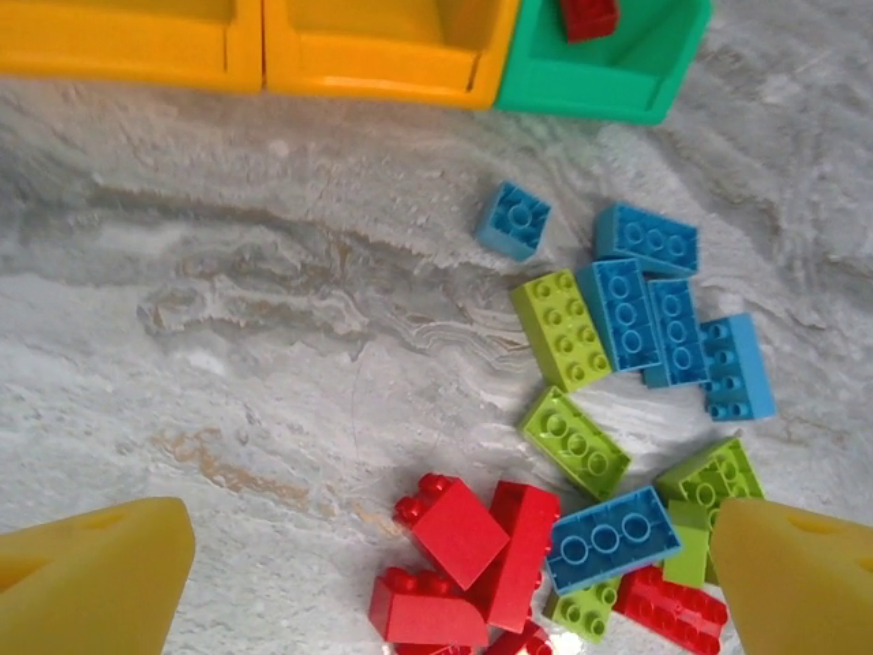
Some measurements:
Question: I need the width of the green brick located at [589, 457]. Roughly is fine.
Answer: Probably around 30 mm.

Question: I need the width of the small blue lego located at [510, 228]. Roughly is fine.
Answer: Probably around 35 mm.

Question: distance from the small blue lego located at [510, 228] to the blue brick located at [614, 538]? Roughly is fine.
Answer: Estimated: 168 mm.

